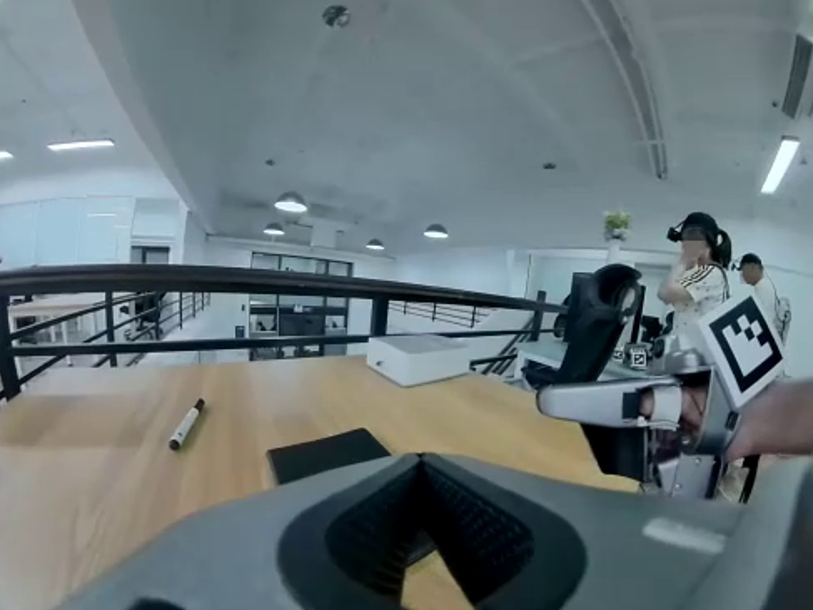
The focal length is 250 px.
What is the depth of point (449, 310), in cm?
635.3
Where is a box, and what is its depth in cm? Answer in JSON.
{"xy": [418, 356], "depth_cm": 62.1}
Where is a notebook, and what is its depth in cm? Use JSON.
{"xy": [326, 455], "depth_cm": 30.6}
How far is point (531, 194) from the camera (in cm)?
446.6
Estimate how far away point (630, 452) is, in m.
0.164
